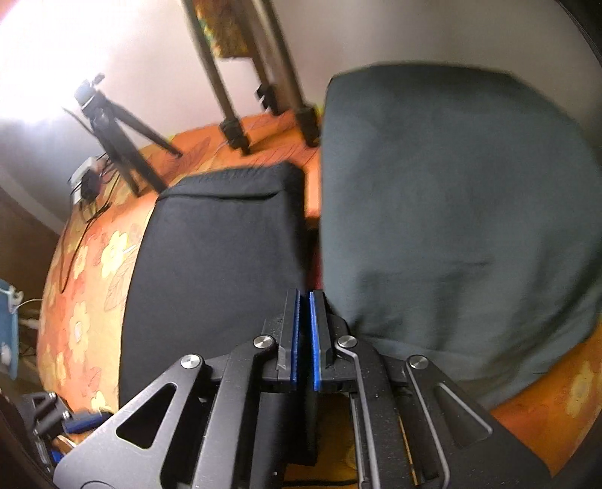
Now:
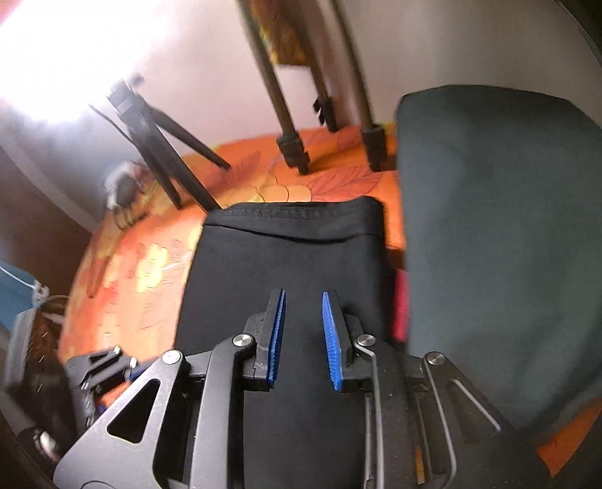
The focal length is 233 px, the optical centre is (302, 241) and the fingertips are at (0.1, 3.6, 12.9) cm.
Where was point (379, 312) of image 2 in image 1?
[298, 261]
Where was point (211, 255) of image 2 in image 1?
[162, 228]
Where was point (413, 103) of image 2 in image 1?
[338, 82]
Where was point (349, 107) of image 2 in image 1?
[287, 91]
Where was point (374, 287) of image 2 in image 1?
[290, 238]
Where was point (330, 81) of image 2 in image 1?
[272, 70]
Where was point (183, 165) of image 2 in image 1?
[141, 155]
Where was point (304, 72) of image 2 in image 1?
[246, 63]
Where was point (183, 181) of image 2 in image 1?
[141, 170]
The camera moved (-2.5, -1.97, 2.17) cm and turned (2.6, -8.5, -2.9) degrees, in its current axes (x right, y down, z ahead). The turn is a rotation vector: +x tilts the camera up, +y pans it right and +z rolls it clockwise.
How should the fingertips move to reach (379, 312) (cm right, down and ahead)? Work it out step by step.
Match in image 1: (298, 261)
Lens distortion: too large to triangulate
Depth ≈ 11.3 cm
Right of the camera ≈ 4.0 cm
Down from the camera ≈ 3.7 cm
Offset = (right, down, depth) - fingertips = (4.0, 3.7, 11.3) - (0.1, 3.6, 12.9) = (3.9, 0.1, -1.6) cm
Between the fingers? maybe
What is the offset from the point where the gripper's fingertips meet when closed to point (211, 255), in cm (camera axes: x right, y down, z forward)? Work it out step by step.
Match in image 1: (162, 228)
Lens distortion: too large to triangulate
Depth ≈ 17.7 cm
Right of the camera ≈ -7.4 cm
Down from the camera ≈ 1.1 cm
Offset = (right, down, depth) - fingertips = (-7.4, 1.1, 17.7) - (0.1, 3.6, 12.9) = (-7.5, -2.5, 4.8) cm
Between the fingers? no
